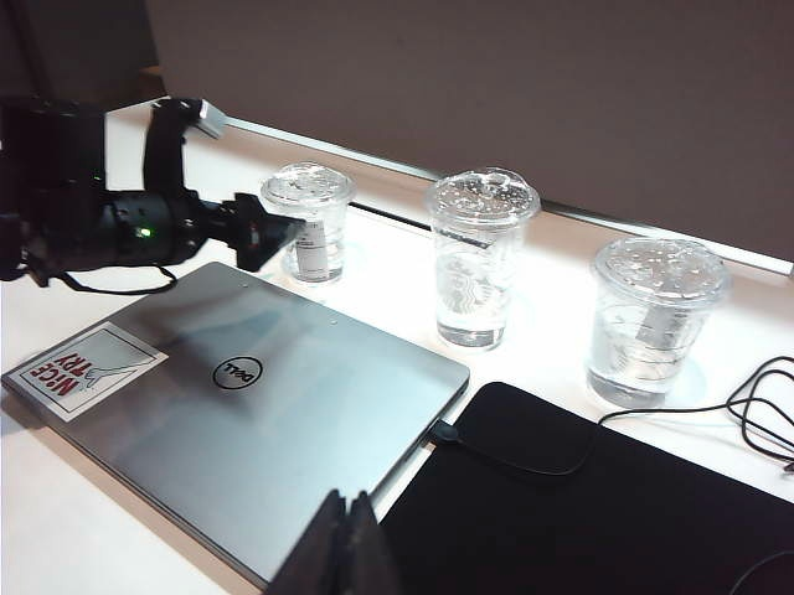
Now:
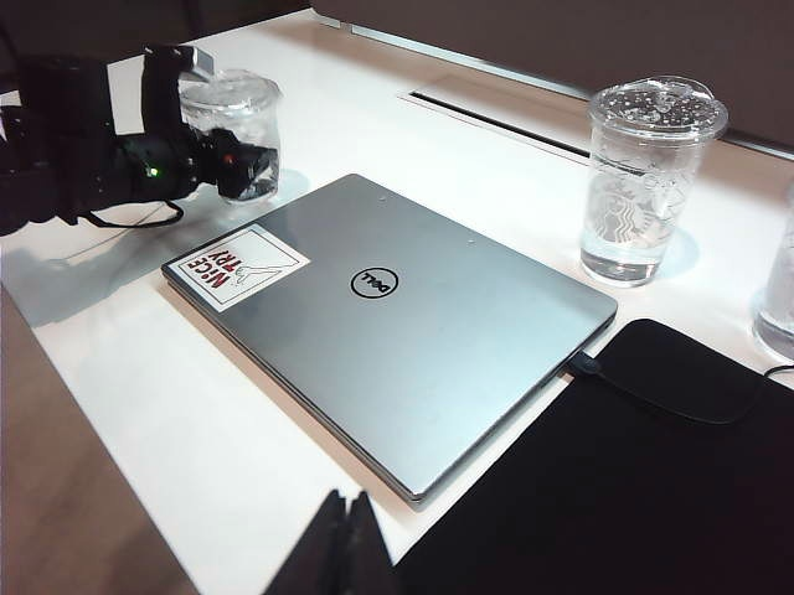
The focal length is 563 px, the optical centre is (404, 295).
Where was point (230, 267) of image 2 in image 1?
[79, 371]
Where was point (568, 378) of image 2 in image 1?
[431, 447]
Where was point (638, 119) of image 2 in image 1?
[466, 208]
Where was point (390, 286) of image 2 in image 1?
[253, 375]
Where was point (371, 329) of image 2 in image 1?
[234, 422]
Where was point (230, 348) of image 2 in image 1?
[79, 460]
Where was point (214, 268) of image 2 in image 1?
[60, 374]
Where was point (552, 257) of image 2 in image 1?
[412, 330]
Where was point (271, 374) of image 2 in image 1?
[126, 484]
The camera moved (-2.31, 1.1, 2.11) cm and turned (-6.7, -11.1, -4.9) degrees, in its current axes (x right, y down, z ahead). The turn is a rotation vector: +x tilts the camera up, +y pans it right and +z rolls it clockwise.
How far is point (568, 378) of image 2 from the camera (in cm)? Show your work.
Match in image 1: (431, 447)
Lens distortion: small
Without the rotation = (431, 447) rotated by (6.7, 11.1, 4.9) degrees = (530, 388)
Disparity in x = 530 - 568 = -38 px
Pixels from centre = 530 - 404 = 126 px
Depth = (focal length · move right - pixels from centre · move ahead) / disparity = (563 · (-2.31) - 126 · 2.11) / (-38) = (-1300.53 - 265.86) / (-38) = -1566.39 / (-38) = 41.2 cm
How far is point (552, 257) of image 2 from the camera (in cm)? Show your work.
Match in image 1: (412, 330)
Lens distortion: small
Without the rotation = (412, 330) rotated by (6.7, 11.1, 4.9) degrees = (522, 269)
Disparity in x = 522 - 552 = -30 px
Pixels from centre = 522 - 404 = 118 px
Depth = (focal length · move right - pixels from centre · move ahead) / disparity = (563 · (-2.31) - 118 · 2.11) / (-30) = (-1300.53 - 248.98) / (-30) = -1549.51 / (-30) = 51.7 cm
